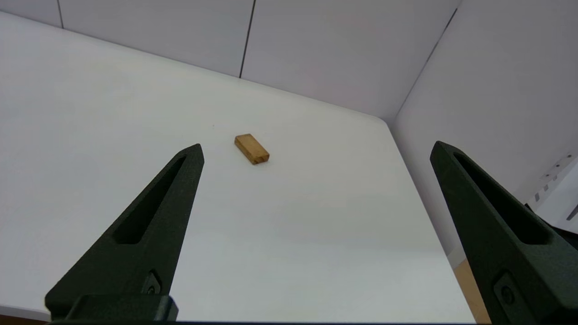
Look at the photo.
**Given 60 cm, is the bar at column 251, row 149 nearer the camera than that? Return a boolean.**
true

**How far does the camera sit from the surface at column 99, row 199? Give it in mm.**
335 mm

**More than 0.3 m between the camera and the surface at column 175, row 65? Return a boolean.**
true

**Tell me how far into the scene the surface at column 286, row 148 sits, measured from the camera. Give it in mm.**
514 mm

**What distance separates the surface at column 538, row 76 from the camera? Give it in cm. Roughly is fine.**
37 cm

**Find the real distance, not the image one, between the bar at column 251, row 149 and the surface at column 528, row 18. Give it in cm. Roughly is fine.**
43 cm

